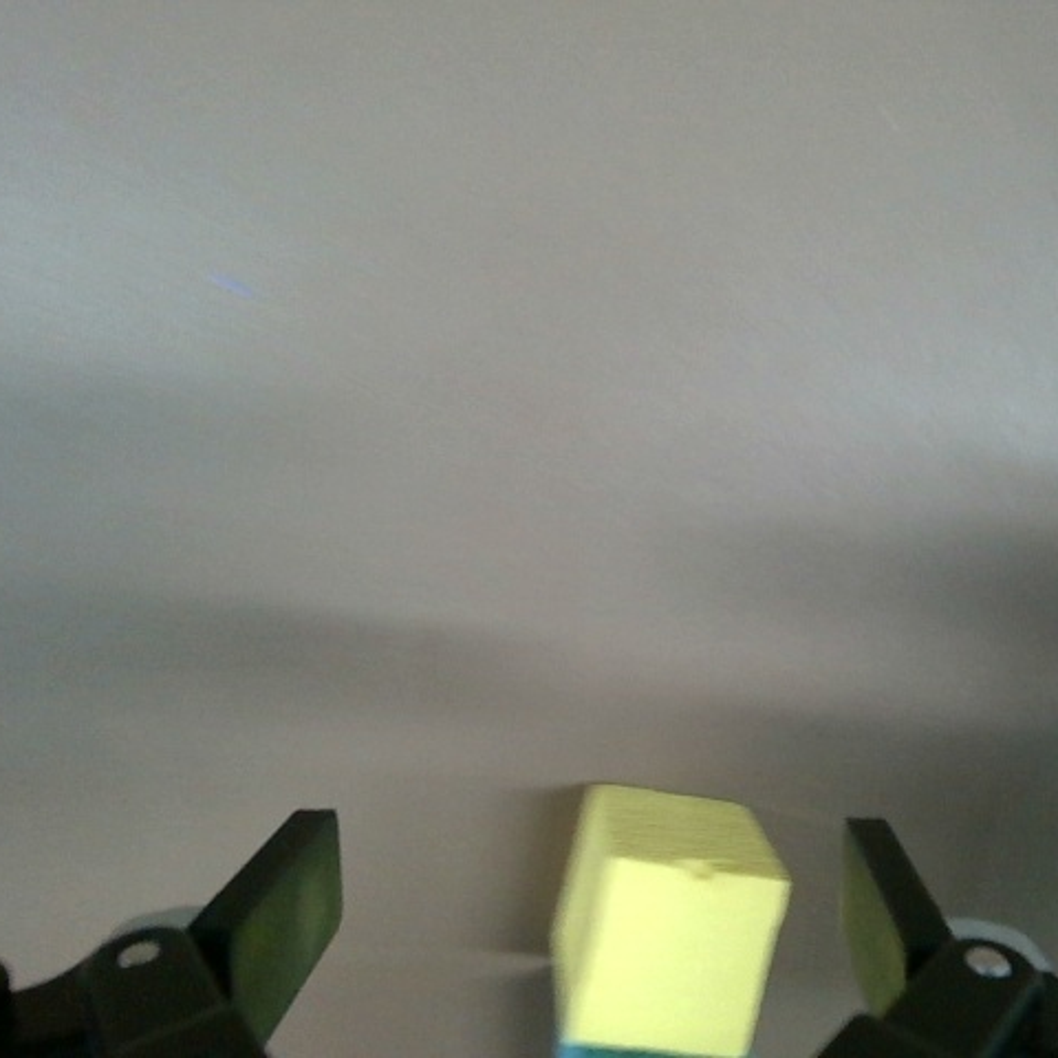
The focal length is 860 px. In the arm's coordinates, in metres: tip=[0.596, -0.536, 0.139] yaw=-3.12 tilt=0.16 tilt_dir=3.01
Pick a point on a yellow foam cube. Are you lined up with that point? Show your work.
Yellow foam cube: pixel (671, 909)
Going straight down, the gripper lands at: (555, 666)
Gap right in the image ≈ 0.028 m
Gap up in the image ≈ -0.057 m
Image right, in the arm's axes = (cos(yaw), sin(yaw)) = (cos(-3.12), sin(-3.12)) = (-1.000, -0.022)
Image up, in the arm's axes = (-sin(yaw), cos(yaw)) = (0.022, -1.000)
Move = gap right · image right + gap up · image up = 0.028 · (-1.000, -0.022) + (-0.057) · (0.022, -1.000) = (-0.029, 0.056) m
Target = tip + move = (0.596, -0.536) + (-0.029, 0.056) = (0.567, -0.480) m
Distance to move = √((-0.029)² + 0.056²) = 0.063 m
Lined up (within 0.02 m)? 0.063 ≥ 0.02, so no
